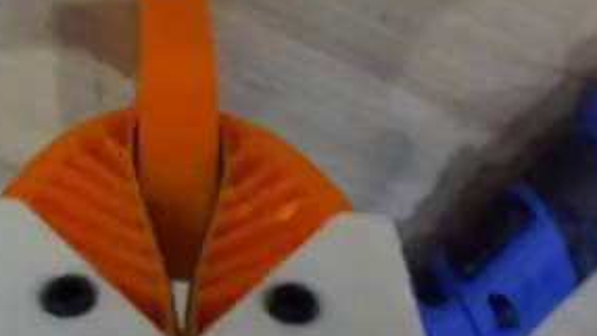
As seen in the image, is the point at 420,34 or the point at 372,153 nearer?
the point at 420,34

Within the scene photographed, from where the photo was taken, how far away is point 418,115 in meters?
0.28

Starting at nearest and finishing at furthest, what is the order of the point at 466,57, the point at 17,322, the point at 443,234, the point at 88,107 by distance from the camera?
the point at 17,322 → the point at 88,107 → the point at 466,57 → the point at 443,234

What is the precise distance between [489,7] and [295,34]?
64 millimetres

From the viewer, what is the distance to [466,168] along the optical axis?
299mm

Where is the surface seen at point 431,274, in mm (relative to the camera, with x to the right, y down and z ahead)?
(47, 39, 299)

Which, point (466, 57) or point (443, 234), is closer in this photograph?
point (466, 57)

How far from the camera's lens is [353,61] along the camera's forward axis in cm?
26.2

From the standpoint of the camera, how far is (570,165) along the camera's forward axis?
0.909 ft

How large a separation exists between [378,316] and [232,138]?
0.06m

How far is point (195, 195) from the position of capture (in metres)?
0.18

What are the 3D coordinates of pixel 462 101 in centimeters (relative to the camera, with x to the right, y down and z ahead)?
(5.6, -2.4, 28.1)

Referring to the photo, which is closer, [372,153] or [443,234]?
[372,153]

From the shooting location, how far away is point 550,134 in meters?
0.30

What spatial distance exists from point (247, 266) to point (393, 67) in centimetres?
12.5

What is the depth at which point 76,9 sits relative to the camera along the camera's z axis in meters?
0.23

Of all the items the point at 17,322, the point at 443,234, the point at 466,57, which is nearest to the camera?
the point at 17,322

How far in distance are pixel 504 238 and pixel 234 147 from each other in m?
0.13

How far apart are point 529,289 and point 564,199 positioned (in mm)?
33

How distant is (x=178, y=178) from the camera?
0.18 meters

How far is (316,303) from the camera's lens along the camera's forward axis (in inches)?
5.81

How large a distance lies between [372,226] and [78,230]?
0.06 meters

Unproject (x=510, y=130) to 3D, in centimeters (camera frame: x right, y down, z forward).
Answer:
(7.5, -1.4, 29.3)
